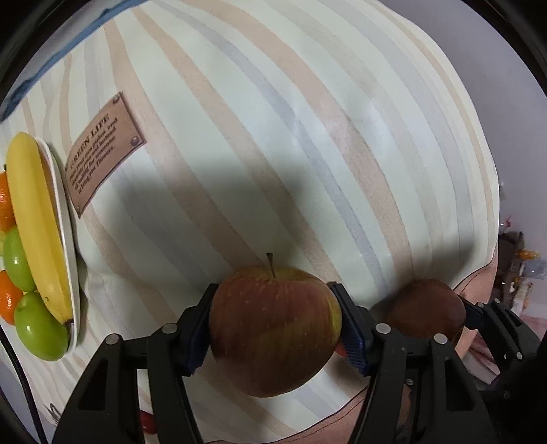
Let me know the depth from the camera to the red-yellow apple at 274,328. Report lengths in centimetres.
Estimated at 6.9 centimetres.
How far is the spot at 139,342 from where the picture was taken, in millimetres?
67 millimetres.
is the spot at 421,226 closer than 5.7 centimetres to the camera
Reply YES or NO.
NO
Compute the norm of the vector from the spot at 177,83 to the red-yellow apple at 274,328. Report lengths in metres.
I'd say 0.118 metres.
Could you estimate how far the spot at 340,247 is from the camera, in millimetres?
It's 106 millimetres away.
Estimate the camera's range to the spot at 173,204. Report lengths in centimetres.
Around 8.9 centimetres.
